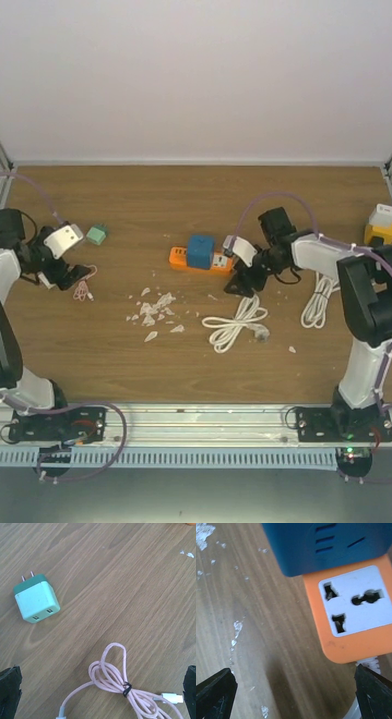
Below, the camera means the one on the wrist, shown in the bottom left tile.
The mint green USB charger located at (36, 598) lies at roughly 19.5 cm from the camera.
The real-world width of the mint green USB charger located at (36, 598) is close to 4.4 cm.
